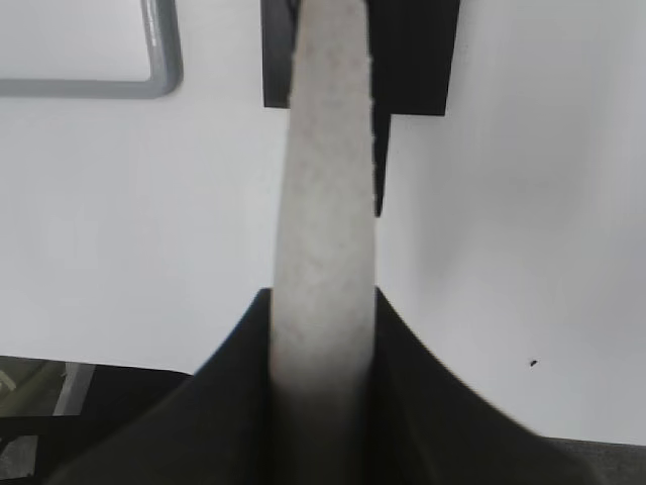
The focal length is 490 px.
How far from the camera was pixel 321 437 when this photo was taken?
0.082 meters

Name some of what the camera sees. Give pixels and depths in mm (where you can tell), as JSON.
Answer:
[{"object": "handle", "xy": [323, 182]}, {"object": "stand", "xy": [414, 61], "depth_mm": 201}]

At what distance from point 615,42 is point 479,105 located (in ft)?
0.178

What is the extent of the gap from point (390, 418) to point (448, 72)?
0.163 metres

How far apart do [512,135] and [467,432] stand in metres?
0.176

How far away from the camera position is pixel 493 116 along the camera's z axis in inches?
8.37

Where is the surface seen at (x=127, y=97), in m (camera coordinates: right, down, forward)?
(-0.086, -0.055, 0.217)

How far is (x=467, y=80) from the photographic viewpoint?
207 mm

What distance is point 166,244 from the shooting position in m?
0.257

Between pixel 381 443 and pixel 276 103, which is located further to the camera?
pixel 276 103

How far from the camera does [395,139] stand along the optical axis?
221mm

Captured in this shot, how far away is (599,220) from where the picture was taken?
230mm

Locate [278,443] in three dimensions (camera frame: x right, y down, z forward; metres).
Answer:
(-0.008, 0.037, 0.085)

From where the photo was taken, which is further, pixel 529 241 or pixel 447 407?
pixel 529 241

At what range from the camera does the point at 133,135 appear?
0.758 ft

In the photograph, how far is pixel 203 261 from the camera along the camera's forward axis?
0.851 feet

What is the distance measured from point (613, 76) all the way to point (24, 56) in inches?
9.62

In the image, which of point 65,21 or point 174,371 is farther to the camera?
point 174,371
